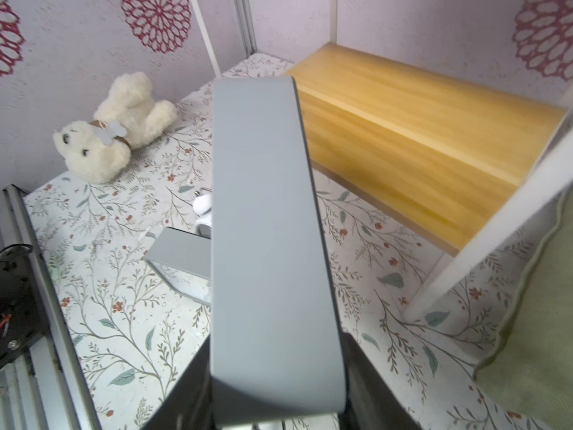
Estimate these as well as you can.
| 3D distance between point (3, 68) and the shelf at (404, 130) | 0.73 m. |
| the shelf at (404, 130) camera depth | 0.25 m. |
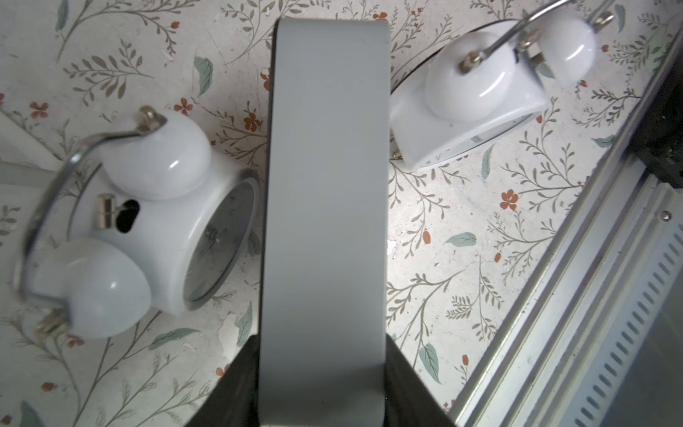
| 3D distance between point (279, 183) and point (255, 72) | 0.14 m. |
| point (436, 368) camera depth | 0.20 m. |
